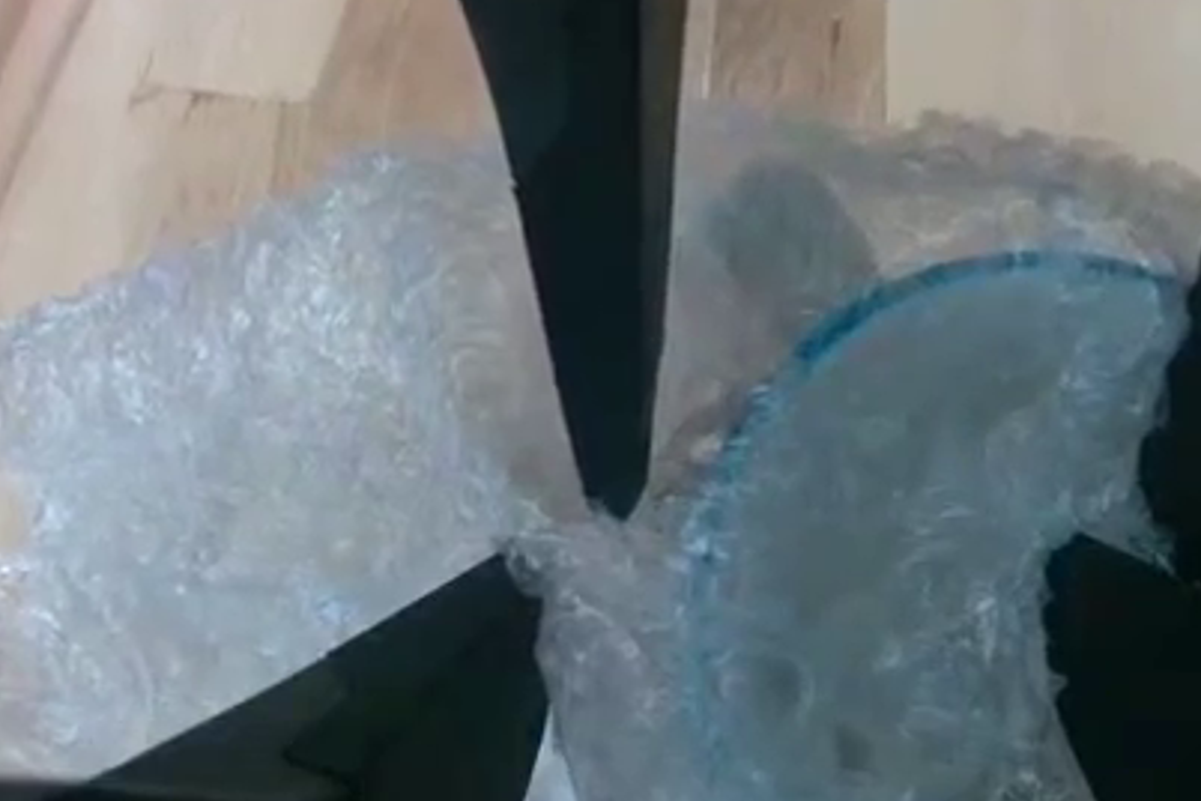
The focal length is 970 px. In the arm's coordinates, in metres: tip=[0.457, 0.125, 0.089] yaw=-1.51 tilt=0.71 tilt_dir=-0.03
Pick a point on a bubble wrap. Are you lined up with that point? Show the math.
Bubble wrap: at (849, 730)
Spot straight below the gripper: (795, 566)
Error right in the image: about 0.005 m
Error up in the image: about -0.017 m
Image right, in the arm's axes = (cos(yaw), sin(yaw)) = (cos(-1.51), sin(-1.51)) = (0.061, -0.998)
Image up, in the arm's axes = (-sin(yaw), cos(yaw)) = (0.998, 0.061)
Move = error right * image right + error up * image up = 0.005 * (0.061, -0.998) + (-0.017) * (0.998, 0.061) = (-0.017, -0.006) m
New position = tip + move = (0.457, 0.125) + (-0.017, -0.006) = (0.440, 0.119) m
Length of the move = sqrt((-0.017)^2 + (-0.006)^2) = 0.018 m
Lined up (within 0.02 m)? 0.018 < 0.02, so yes
